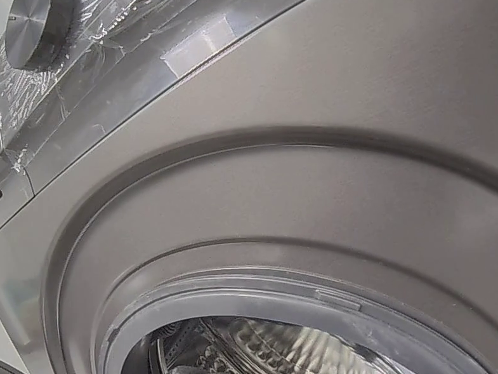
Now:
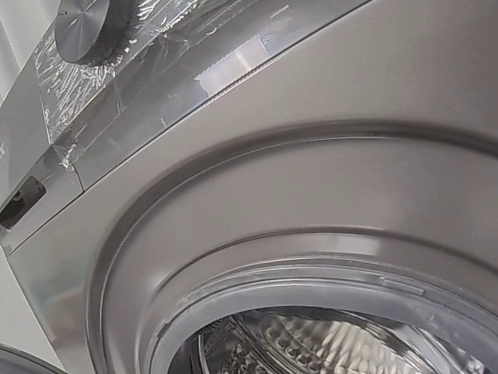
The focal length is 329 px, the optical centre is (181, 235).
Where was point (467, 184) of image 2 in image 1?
[406, 195]
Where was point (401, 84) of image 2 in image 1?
[333, 89]
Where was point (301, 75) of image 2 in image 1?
[231, 82]
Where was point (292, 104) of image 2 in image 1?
[222, 111]
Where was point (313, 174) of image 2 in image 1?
[246, 183]
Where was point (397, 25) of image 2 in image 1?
[329, 27]
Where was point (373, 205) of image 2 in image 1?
[308, 216]
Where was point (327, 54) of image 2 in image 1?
[256, 59]
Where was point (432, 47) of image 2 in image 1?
[367, 50]
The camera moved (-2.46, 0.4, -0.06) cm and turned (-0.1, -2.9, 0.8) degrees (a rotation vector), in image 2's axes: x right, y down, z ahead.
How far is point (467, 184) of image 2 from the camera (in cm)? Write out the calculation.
In image 1: (406, 195)
Lens distortion: too large to triangulate
Estimated depth ≈ 10.6 cm
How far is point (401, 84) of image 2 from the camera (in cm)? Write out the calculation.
In image 1: (333, 89)
Lens distortion: too large to triangulate
Estimated depth ≈ 10.5 cm
